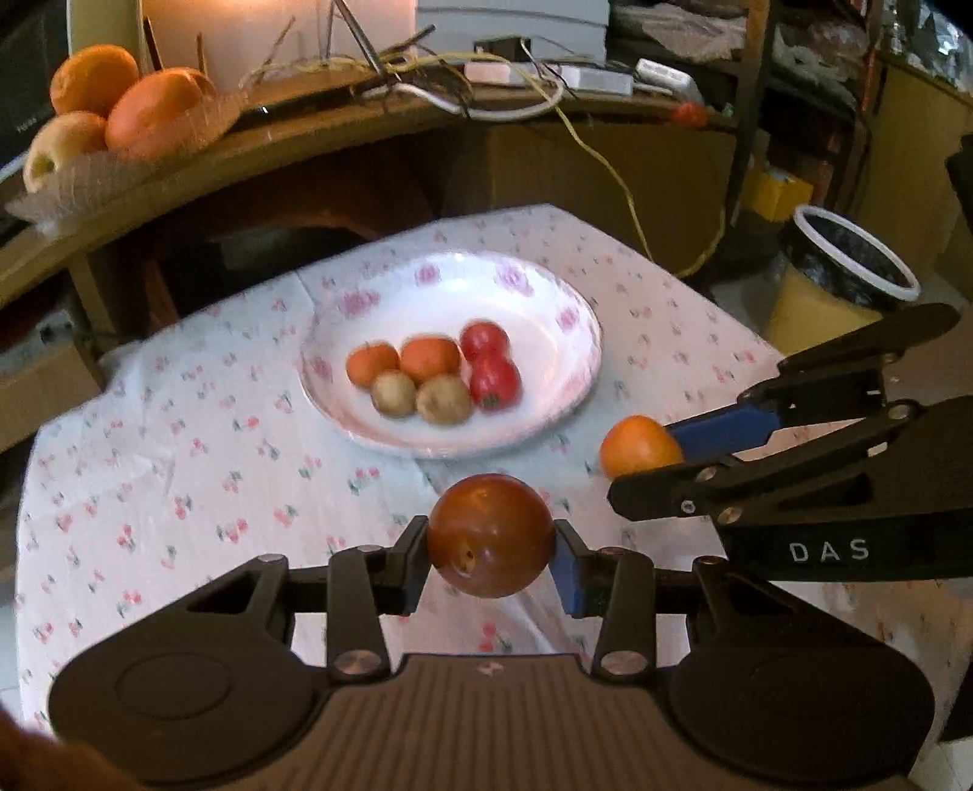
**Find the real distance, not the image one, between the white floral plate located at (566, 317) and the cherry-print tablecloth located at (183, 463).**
~26.6 centimeters

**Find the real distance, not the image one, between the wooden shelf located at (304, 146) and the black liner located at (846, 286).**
~70.0 centimeters

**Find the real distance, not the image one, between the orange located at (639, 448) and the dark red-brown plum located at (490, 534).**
~7.2 centimeters

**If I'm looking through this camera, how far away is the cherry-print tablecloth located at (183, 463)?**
~23.7 centimeters

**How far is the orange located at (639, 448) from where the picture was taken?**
~16.6 centimeters

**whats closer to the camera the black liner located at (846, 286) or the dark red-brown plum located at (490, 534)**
the dark red-brown plum

